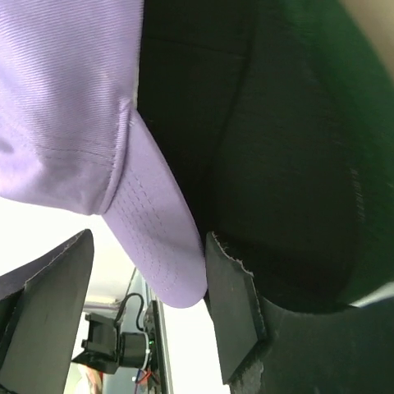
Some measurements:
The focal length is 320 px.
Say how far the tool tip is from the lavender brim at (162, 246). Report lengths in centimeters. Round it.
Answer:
1
